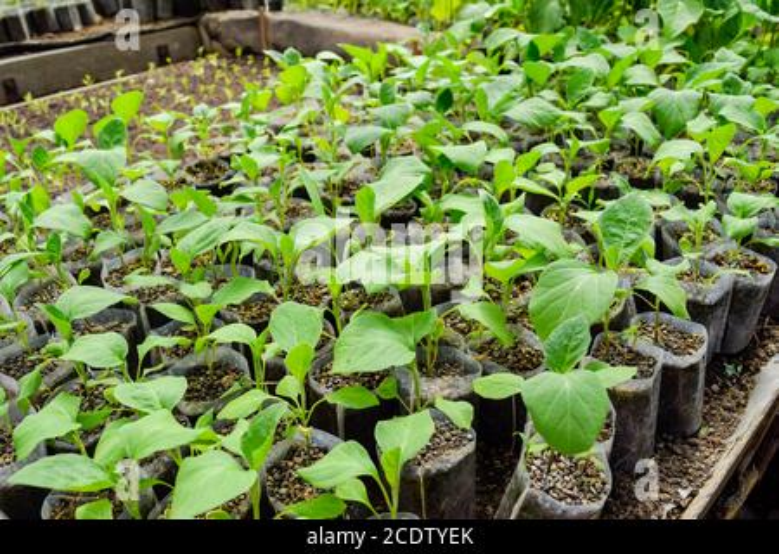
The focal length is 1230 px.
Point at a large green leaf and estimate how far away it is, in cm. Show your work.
Position in the image: (64, 475)
Endpoints: (14, 473), (109, 476)
Size in pixels = √((109 − 14)² + (476 − 473)²) = 95 px
Real size ≈ 6.8 cm
Distance from the camera = focal length × real size ÷ size in pixels = 1230 × 6.8 ÷ 95 = 88.0 cm
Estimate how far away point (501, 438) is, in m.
1.085
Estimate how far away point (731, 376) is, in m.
1.184
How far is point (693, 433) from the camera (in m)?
1.096
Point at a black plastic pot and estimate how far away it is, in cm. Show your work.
Position in the image: (634, 411)
Endpoints: (630, 470), (639, 345)
Size in pixels = √((639 − 630)² + (470 − 345)²) = 125 px
Real size ≈ 10.3 cm
Distance from the camera = focal length × real size ÷ size in pixels = 1230 × 10.3 ÷ 125 = 101.4 cm
